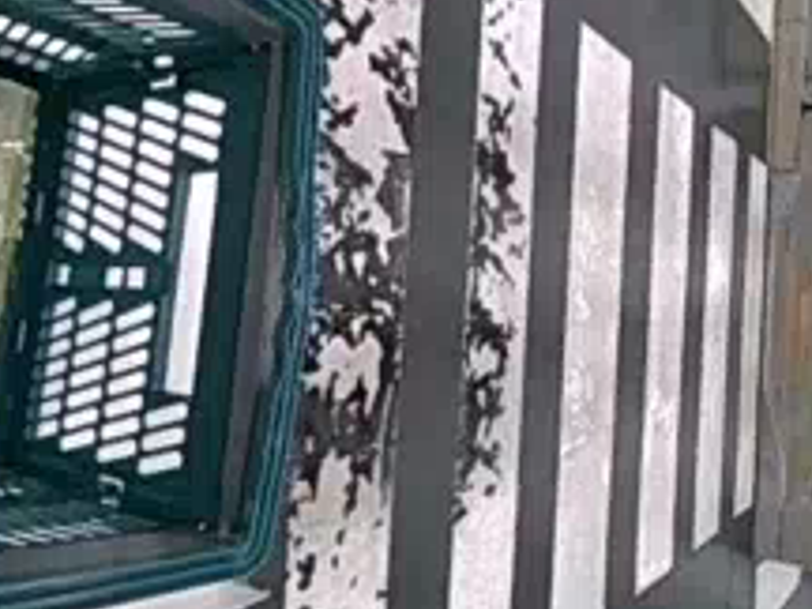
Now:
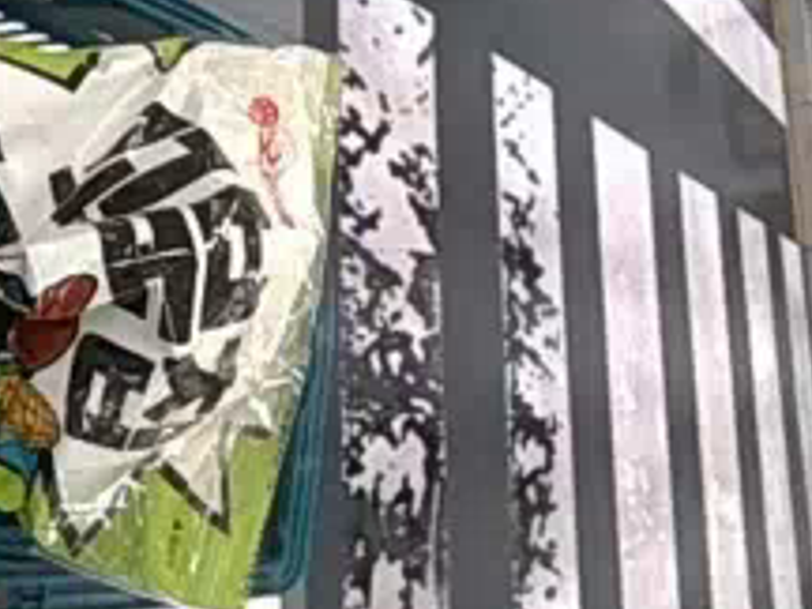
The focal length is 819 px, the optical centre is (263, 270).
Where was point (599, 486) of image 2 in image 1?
[546, 391]
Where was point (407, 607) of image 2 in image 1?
[352, 500]
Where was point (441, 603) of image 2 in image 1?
[385, 497]
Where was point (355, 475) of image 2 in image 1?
[310, 373]
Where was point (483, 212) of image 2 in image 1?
[461, 114]
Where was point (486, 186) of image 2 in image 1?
[467, 86]
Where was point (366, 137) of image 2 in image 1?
[348, 27]
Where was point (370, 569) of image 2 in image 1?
[318, 464]
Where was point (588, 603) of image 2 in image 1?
[524, 501]
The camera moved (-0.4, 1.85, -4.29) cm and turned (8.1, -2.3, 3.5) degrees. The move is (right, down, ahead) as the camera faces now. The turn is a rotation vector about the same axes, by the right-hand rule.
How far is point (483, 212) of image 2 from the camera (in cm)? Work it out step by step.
In image 1: (461, 114)
Lens distortion: small
With the camera's turn undone = (461, 114) rotated by (-8.1, 2.3, -3.5) degrees = (486, 218)
Shift in y = 218 - 212 = 6 px, too small to triangulate
Depth ≈ 229.5 cm
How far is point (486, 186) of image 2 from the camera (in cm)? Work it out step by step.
In image 1: (467, 86)
Lens distortion: small
With the camera's turn undone = (467, 86) rotated by (-8.1, 2.3, -3.5) degrees = (489, 190)
Shift in y = 190 - 186 = 4 px, too small to triangulate
Depth ≈ 232.3 cm
